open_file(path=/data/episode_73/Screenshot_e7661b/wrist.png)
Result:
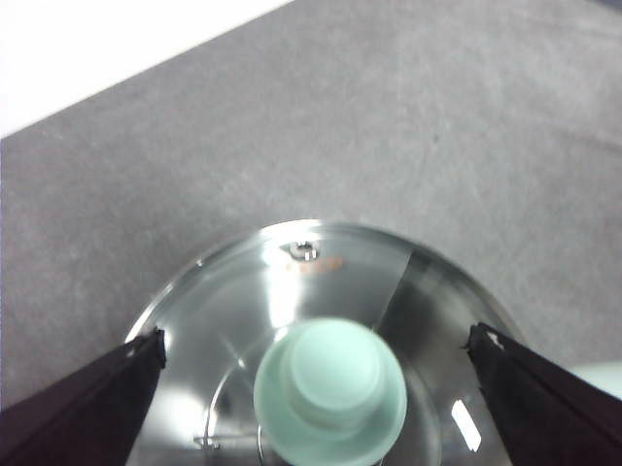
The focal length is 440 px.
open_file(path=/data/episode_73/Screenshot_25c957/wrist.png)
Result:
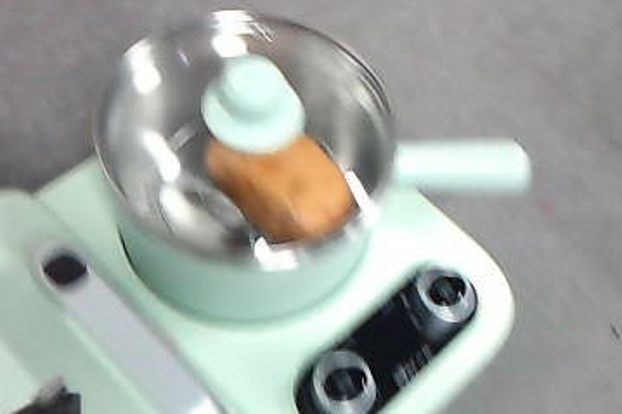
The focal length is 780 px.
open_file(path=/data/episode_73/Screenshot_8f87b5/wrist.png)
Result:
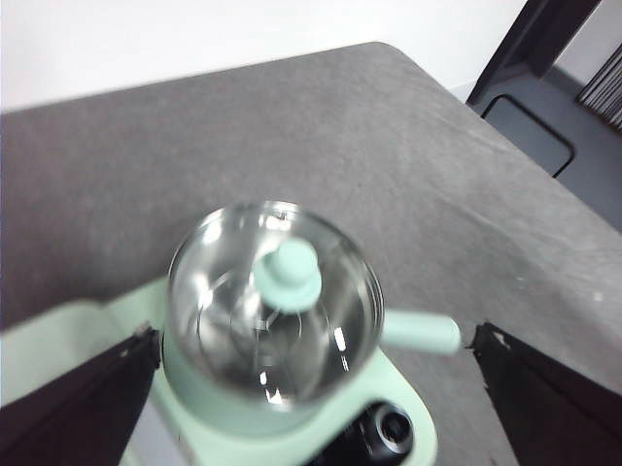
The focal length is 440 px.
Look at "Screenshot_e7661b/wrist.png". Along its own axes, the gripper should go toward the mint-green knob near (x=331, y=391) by 0.3 cm to the right and 1.4 cm down.
